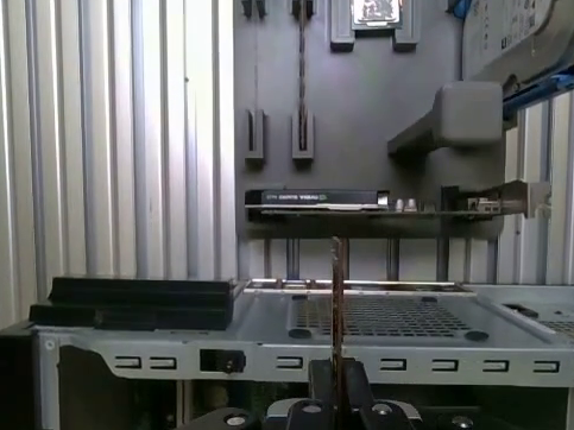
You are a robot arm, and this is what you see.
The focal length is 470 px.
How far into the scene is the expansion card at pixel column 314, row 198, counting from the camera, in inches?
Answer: About 11.3 in.
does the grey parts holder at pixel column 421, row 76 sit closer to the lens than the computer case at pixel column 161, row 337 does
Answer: no
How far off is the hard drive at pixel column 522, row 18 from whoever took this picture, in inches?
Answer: The depth is 10.3 in.
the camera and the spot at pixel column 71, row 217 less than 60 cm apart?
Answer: yes
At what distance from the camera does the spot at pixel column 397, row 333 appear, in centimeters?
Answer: Around 21.6 cm.
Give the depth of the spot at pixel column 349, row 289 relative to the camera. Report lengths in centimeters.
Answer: That's 32.9 cm.
